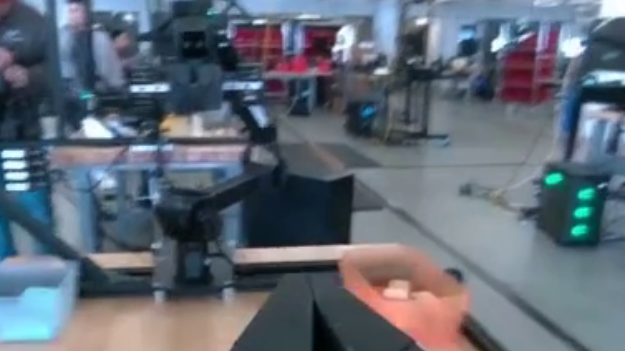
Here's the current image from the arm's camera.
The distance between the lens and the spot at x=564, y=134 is 4.21 meters.
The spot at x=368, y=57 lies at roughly 5.76 meters from the camera.
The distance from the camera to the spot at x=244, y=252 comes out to 1.00 meters.
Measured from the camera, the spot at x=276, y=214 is 3.08 meters away.
